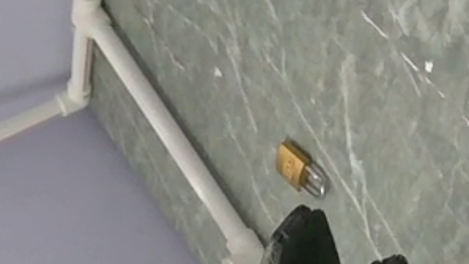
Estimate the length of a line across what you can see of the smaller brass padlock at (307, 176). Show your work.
Physical size ≈ 5.7 cm
Edge pixels: (277, 149), (326, 192)
Size in the image = √((326 - 277)² + (192 - 149)²) = 65 px
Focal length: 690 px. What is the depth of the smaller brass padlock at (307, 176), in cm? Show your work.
Distance from the camera = focal length × physical size / size in the image = 690 × 5.7 / 65 = 60.5 cm
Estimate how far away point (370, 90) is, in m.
0.48
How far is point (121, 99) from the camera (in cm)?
89.2
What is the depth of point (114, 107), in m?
0.93
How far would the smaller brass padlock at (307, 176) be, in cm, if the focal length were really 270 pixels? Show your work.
Distance from the camera = focal length × physical size / size in the image = 270 × 5.7 / 65 = 23.7 cm
